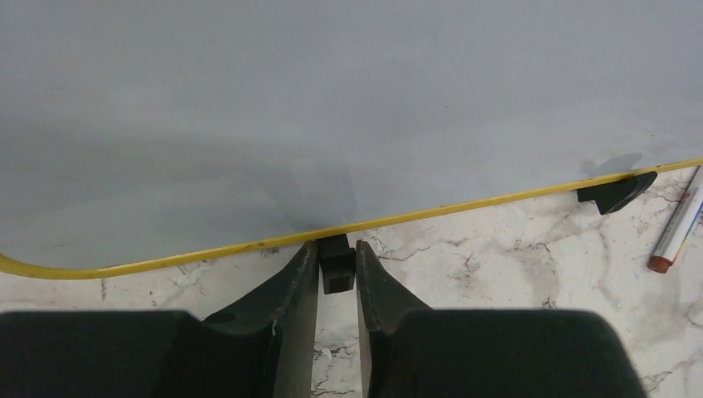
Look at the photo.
<question>If you're looking at the marker @ (681, 223) in the image and want to look at the yellow strip @ (22, 271) next, which way do you shift your gaze, right or left?</question>
<answer>left</answer>
<question>If a function returns true when its first argument is farther from the camera, does `check(the marker @ (681, 223), the yellow strip @ (22, 271))` return true?</question>
<answer>yes</answer>
<question>If the photo were cut vertically halfway between the yellow strip @ (22, 271) and the marker @ (681, 223), would the yellow strip @ (22, 271) be on the left or right piece?</question>
<answer>left</answer>
<question>Would the yellow strip @ (22, 271) need a longer hook than the marker @ (681, 223) to pull it in to the camera?</question>
<answer>no</answer>
